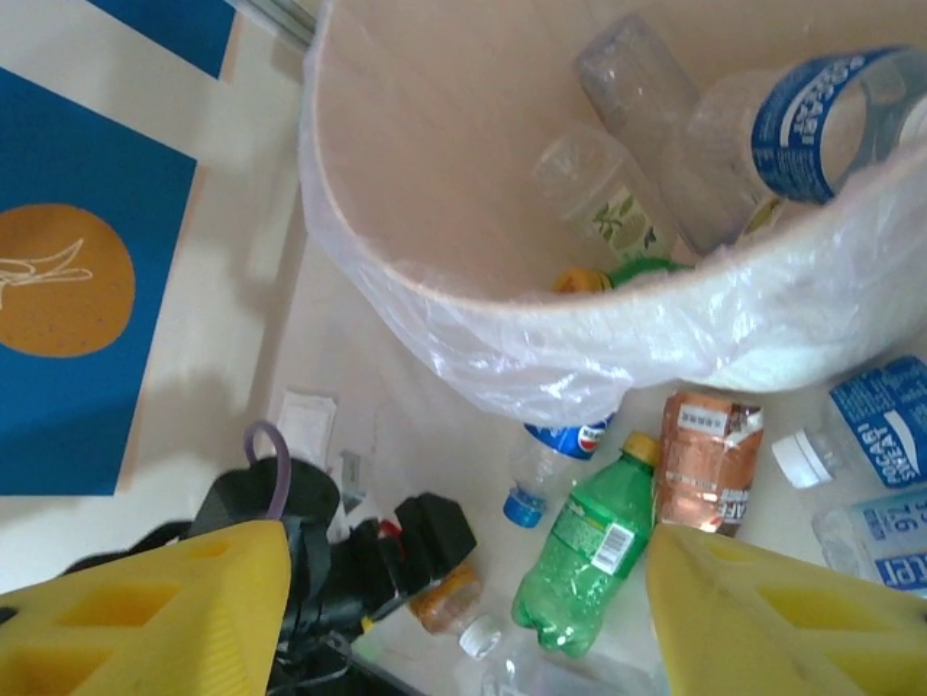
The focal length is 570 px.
If you compare the blue label seen at (790, 122) and the bottle seen at (600, 535), the one nearest the gripper jaws is the blue label.
The axial distance from the jaws to the cap seen at (800, 463) is 7.7 inches.
Laterally, the cap seen at (800, 463) lies away from the gripper tips by 7.6 inches to the right.
